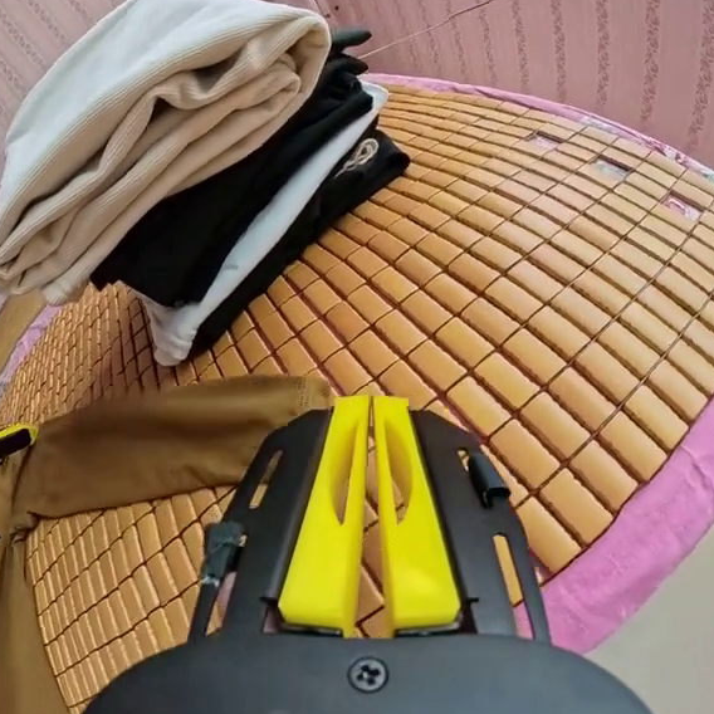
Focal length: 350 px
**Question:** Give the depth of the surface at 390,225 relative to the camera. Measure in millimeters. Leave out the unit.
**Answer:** 342

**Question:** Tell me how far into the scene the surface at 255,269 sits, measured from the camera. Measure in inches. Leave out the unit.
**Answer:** 13.4

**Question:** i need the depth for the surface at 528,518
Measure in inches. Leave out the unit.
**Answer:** 6.7

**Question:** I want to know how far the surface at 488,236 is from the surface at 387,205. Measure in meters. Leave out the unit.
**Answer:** 0.123

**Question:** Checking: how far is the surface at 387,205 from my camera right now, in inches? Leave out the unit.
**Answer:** 14.2

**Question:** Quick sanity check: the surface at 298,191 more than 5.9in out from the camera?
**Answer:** yes

